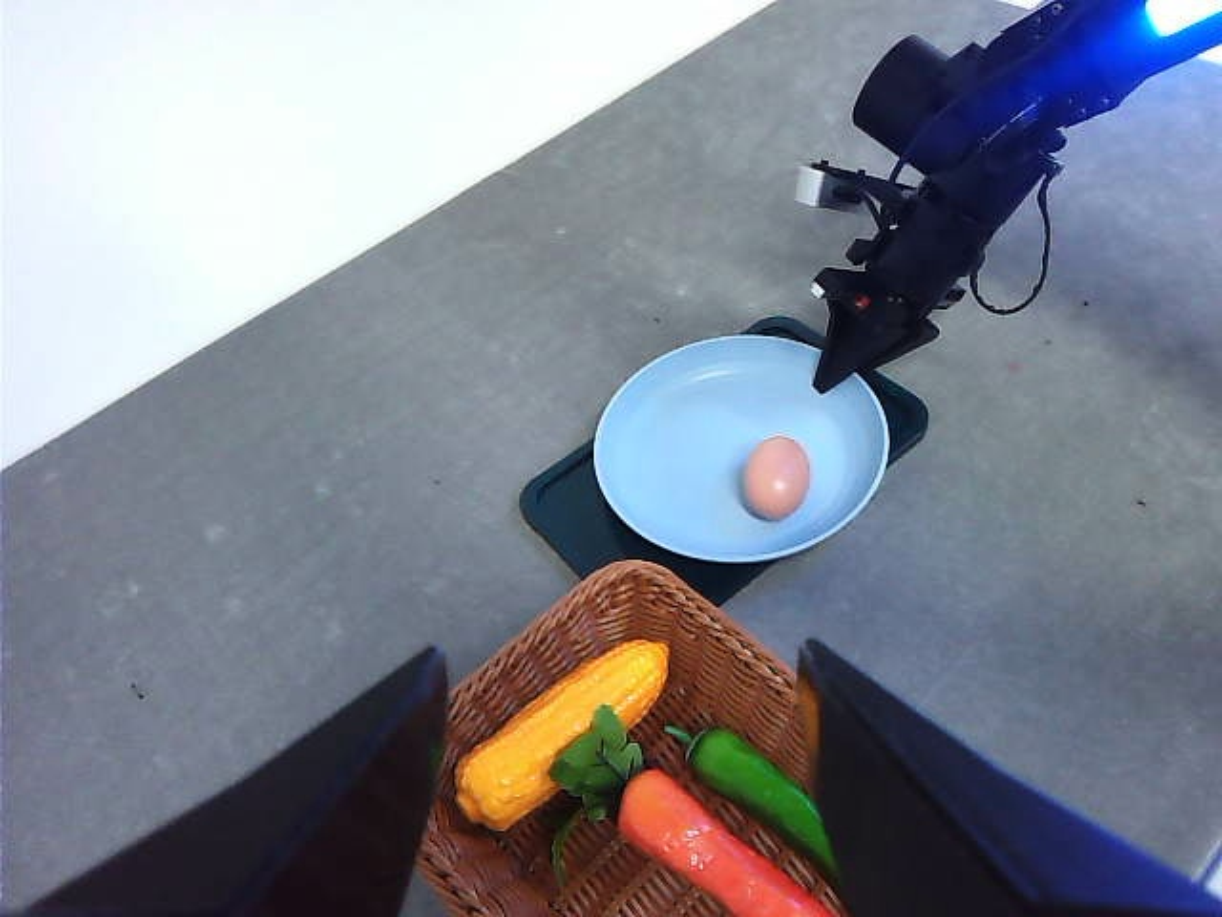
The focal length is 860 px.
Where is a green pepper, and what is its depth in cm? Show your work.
Location: (722, 759)
Edges: (746, 808), (776, 768)
Size in pixels = sqrt((776 - 746)^2 + (808 - 768)^2) = 50 px
Actual size ≈ 2.6 cm
Depth = focal length * actual size / size in pixels = 860 * 2.6 / 50 = 44.7 cm
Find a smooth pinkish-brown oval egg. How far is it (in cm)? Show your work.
Location: (778, 467)
Edges: (743, 478), (808, 478)
Size in pixels = 808 - 743 = 65 px
Actual size ≈ 4.4 cm
Depth = focal length * actual size / size in pixels = 860 * 4.4 / 65 = 58.2 cm
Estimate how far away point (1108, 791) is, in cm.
46.5
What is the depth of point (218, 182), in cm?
72.4
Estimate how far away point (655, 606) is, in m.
0.512
